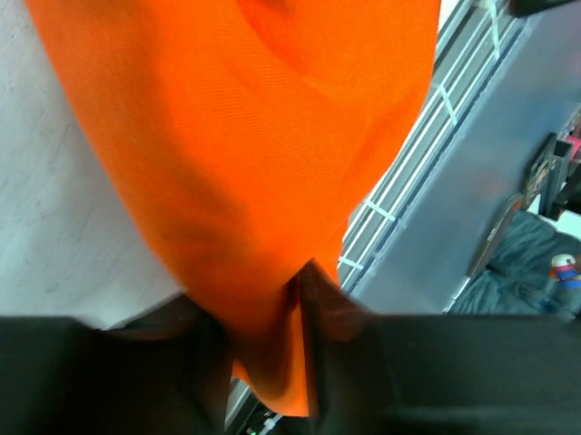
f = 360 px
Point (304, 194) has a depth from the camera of 10.2 cm.
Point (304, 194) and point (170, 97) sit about 4.4 cm from each other.
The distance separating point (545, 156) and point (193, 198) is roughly 69.0 cm.
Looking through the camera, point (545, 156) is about 59.2 cm away.
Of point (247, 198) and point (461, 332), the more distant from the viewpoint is point (247, 198).
